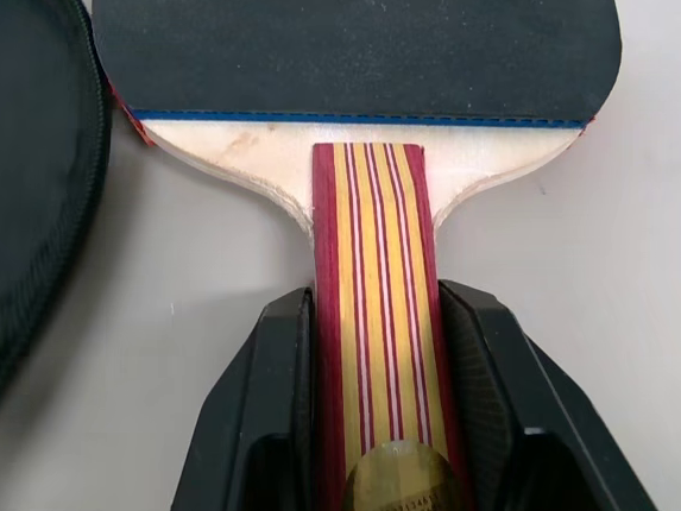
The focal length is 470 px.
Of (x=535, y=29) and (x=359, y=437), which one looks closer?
(x=359, y=437)

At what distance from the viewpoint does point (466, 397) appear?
2.90 inches

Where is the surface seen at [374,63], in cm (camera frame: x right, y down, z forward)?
(0.8, -4.8, 11.7)

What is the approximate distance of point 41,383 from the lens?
0.098 m

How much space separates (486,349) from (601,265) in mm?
77

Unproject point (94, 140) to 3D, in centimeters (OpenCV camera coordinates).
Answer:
(-6.4, -3.0, 11.9)

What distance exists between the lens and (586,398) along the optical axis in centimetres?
6.3

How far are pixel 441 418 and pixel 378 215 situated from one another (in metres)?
0.040

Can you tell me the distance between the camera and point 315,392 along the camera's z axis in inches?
3.18

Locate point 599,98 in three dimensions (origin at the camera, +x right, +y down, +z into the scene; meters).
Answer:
(0.068, -0.041, 0.124)

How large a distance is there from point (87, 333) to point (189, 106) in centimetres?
5.7

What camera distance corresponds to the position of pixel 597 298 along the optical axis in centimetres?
12.1

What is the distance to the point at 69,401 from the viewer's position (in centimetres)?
9.7

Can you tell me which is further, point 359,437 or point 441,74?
point 441,74

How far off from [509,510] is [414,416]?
1.9cm

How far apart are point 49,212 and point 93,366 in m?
0.040

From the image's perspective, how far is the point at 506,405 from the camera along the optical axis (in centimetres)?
6.1

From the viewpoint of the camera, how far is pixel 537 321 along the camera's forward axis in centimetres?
11.7

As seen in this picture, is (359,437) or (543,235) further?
(543,235)

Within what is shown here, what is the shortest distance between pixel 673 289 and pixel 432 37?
92 millimetres

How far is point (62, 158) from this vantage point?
117 millimetres
